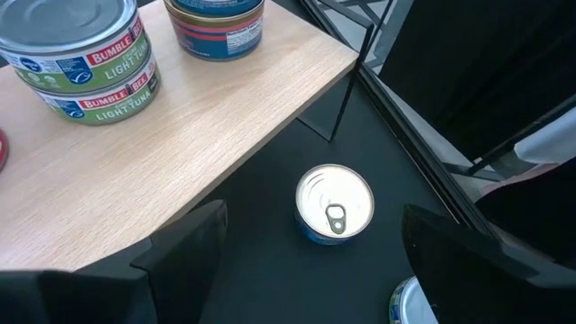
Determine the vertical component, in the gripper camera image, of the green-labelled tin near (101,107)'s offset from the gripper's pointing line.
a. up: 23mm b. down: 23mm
a

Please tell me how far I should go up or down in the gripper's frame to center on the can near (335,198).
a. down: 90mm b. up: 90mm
a

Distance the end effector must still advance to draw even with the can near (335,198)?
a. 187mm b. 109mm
a

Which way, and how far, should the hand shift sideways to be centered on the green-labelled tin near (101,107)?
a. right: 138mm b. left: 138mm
b

